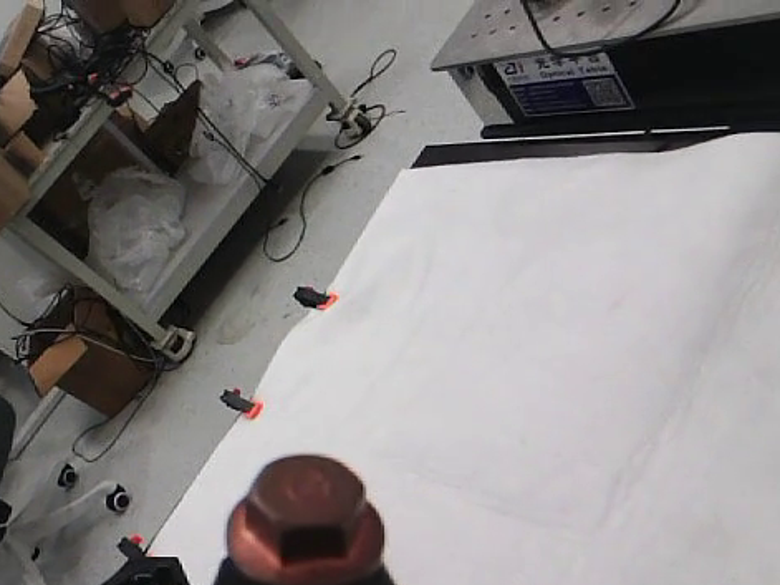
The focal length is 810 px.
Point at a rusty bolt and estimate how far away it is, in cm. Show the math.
Pixel: (307, 529)
Opposite edges: (229, 522), (381, 522)
Size in the image = 381 - 229 = 152 px
Actual size ≈ 2.0 cm
Distance = focal length · actual size / size in the image = 810 · 2.0 / 152 = 10.7 cm
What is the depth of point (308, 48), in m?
3.733
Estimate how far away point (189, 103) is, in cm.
316.3
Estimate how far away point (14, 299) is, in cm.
301.1
